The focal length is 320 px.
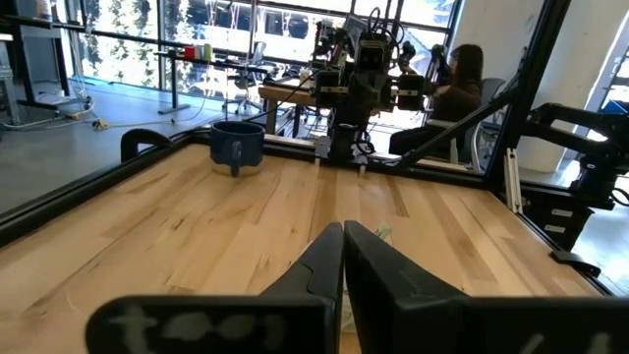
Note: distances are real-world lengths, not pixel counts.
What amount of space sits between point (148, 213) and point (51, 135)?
146.82 inches

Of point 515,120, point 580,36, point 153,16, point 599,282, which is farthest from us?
point 153,16

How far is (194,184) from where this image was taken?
55.9 cm

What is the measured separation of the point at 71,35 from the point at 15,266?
549.4 cm

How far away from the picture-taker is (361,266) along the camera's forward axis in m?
0.080

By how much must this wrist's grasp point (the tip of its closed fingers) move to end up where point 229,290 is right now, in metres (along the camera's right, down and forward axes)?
(-0.102, 0.096, 0.224)

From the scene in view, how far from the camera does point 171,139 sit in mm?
712

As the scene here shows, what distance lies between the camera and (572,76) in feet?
12.338

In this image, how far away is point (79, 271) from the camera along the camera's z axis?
1.072 feet

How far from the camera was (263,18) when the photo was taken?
13.657 feet

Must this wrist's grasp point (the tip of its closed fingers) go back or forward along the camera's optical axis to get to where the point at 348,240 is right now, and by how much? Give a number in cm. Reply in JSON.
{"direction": "back", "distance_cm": 2.0}

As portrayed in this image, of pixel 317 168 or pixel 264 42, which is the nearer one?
pixel 317 168

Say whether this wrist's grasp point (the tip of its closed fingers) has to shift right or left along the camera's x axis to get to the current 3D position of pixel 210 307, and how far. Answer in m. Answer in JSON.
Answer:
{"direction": "left", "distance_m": 0.022}

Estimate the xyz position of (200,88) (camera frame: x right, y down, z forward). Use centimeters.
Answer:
(-169.5, -134.2, 464.3)

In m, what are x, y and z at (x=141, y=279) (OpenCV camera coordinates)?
(-0.183, 0.103, 0.329)

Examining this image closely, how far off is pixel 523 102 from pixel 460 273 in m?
0.464

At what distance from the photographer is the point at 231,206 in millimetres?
505

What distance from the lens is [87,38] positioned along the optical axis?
4.501m

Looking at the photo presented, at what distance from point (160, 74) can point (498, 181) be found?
498.8cm

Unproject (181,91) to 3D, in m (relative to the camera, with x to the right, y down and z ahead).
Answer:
(-2.010, -1.317, 4.702)

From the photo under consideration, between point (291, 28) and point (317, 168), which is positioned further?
point (291, 28)

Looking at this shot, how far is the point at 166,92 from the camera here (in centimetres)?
484.3

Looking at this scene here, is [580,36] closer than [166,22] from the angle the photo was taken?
Yes

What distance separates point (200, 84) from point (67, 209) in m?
4.643

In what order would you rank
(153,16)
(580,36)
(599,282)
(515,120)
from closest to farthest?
(599,282), (515,120), (580,36), (153,16)

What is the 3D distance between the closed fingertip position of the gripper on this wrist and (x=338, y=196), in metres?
0.495

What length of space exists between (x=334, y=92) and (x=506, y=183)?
0.442 m
